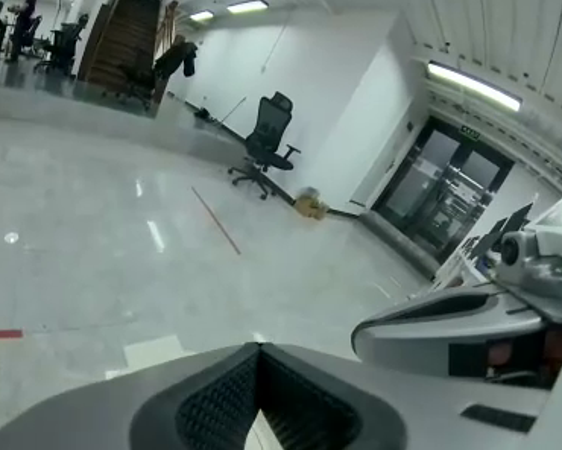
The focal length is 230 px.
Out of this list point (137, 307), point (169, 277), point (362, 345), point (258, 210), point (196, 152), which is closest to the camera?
point (362, 345)

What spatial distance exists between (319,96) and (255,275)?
245.2 centimetres

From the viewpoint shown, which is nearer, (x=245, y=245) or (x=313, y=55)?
(x=245, y=245)

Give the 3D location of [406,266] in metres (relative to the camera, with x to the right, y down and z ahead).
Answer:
(2.065, 0.665, 3.530)

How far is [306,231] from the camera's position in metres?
2.393

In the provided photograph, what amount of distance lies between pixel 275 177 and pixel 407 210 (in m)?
2.831

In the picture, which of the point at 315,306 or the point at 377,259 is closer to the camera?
the point at 315,306

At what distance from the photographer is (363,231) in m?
3.945

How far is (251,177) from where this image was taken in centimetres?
267.0

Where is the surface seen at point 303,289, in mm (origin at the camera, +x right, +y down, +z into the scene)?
(148, 419, 1455)

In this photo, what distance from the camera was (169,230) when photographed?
1.240 m

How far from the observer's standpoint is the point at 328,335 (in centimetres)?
119.6

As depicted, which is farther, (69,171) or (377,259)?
(377,259)

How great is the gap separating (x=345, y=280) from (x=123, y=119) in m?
2.709

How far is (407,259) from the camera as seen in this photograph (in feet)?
12.784

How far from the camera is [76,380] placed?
1.349ft

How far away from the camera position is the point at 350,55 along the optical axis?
7.947 ft

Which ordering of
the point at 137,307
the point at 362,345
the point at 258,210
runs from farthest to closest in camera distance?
the point at 258,210
the point at 137,307
the point at 362,345

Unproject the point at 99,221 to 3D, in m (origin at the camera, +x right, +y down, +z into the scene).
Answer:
(-0.937, -0.028, 0.972)

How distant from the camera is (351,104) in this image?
2.496m

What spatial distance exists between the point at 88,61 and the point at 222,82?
2.491m

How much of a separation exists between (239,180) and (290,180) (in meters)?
0.736

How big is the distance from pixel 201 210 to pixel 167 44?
170.32 inches
